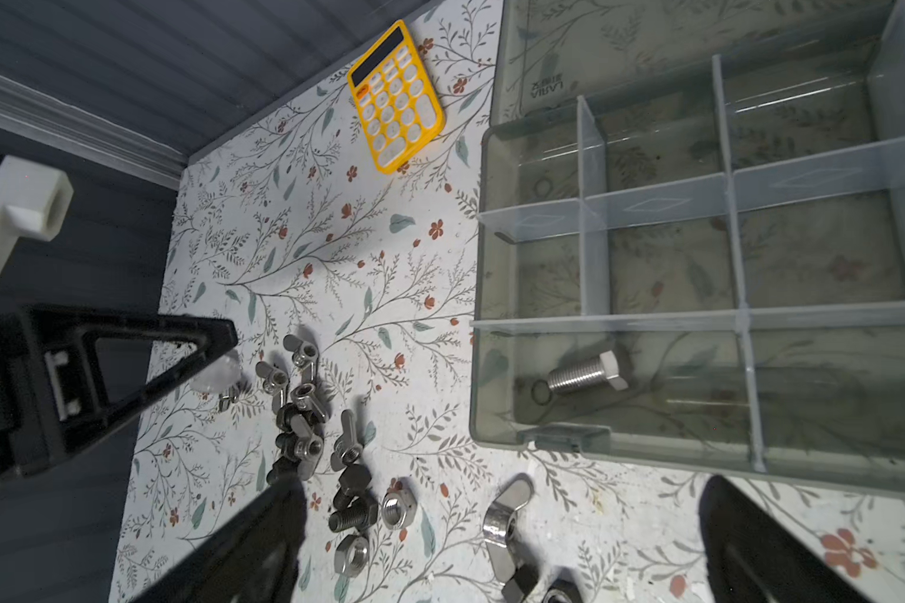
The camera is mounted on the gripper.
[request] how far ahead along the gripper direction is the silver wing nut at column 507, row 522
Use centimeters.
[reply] Estimated 9.4 centimeters.
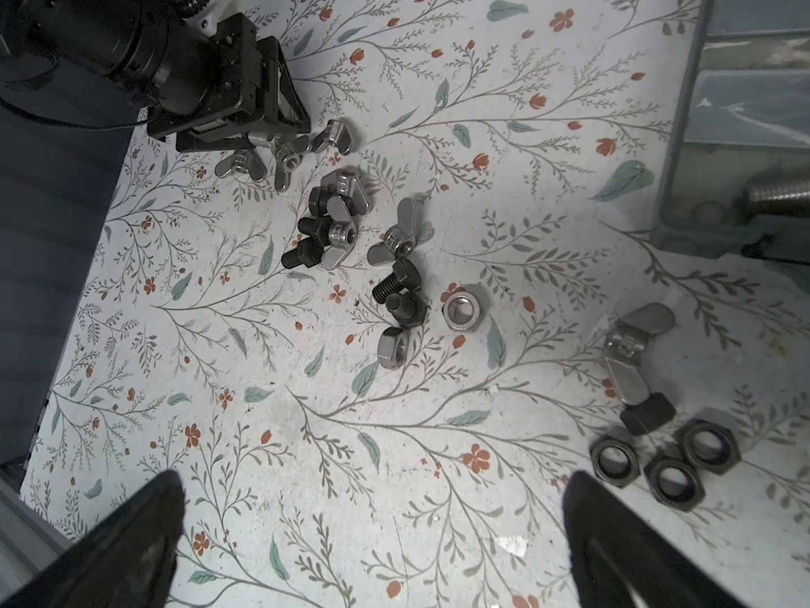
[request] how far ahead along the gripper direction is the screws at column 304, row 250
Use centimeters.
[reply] Estimated 21.5 centimeters.
